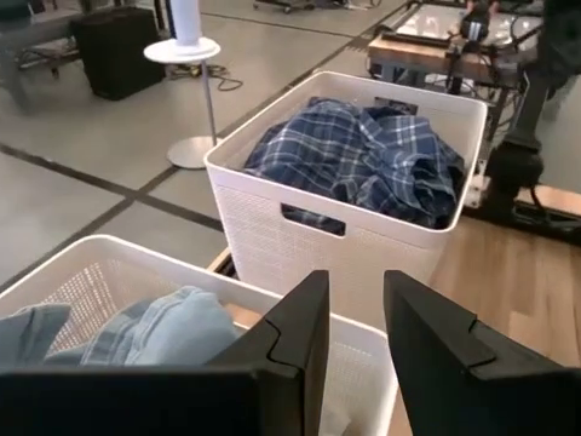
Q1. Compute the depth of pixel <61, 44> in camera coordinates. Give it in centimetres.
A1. I'd estimate 336.5cm.

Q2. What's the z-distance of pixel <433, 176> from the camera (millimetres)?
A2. Roughly 433mm.

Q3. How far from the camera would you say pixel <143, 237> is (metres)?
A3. 2.012m.

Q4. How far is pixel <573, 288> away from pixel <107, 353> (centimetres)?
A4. Just about 65.1cm.

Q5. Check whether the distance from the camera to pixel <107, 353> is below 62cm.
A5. Yep

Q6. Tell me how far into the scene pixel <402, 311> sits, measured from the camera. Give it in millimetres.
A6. It's 83mm away.

